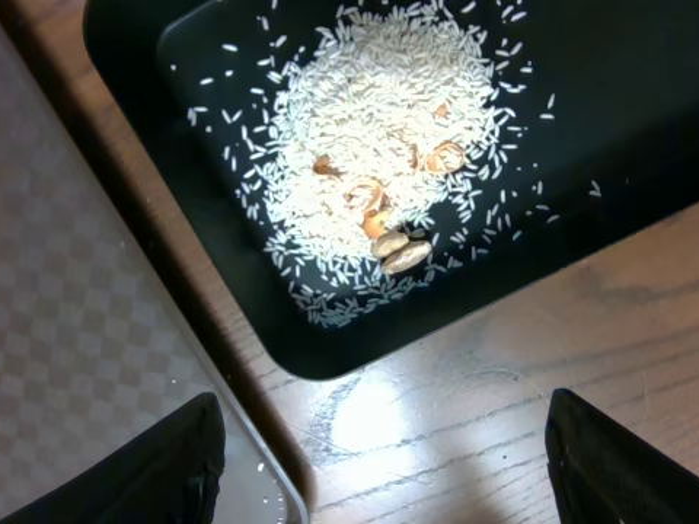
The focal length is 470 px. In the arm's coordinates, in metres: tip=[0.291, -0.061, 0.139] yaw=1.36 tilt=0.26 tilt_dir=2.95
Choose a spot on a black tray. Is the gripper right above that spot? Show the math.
Black tray: pixel (686, 111)
Where the gripper would land: (378, 279)
Offset right in the picture ≈ 0.146 m
Offset up in the picture ≈ 0.083 m
Picture right, in the arm's axes = (cos(yaw), sin(yaw)) = (cos(1.36), sin(1.36)) = (0.209, 0.978)
Picture up, in the arm's axes = (-sin(yaw), cos(yaw)) = (-0.978, 0.209)
Move = offset right × picture right + offset up × picture up = 0.146 × (0.209, 0.978) + 0.083 × (-0.978, 0.209) = (-0.051, 0.160) m
Goal = tip + move = (0.291, -0.061) + (-0.051, 0.160) = (0.240, 0.099) m
Length of the move = √((-0.051)² + 0.160²) = 0.168 m
Lined up (within 0.02 m)? 0.168 ≥ 0.02, so no
